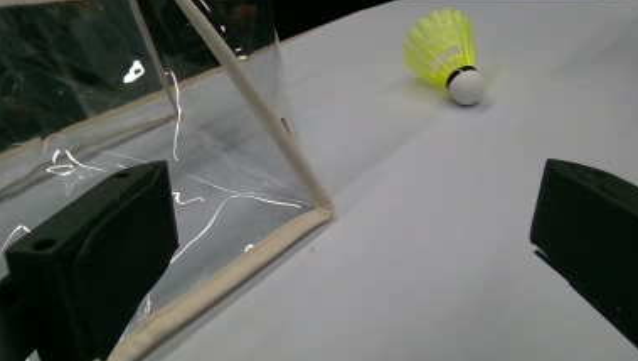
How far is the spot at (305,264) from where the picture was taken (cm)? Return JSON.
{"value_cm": 18}
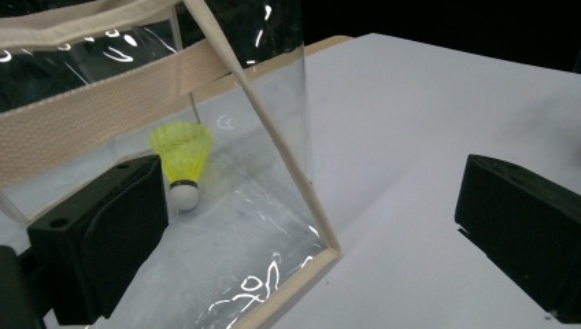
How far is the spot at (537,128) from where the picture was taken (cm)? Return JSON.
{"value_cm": 37}
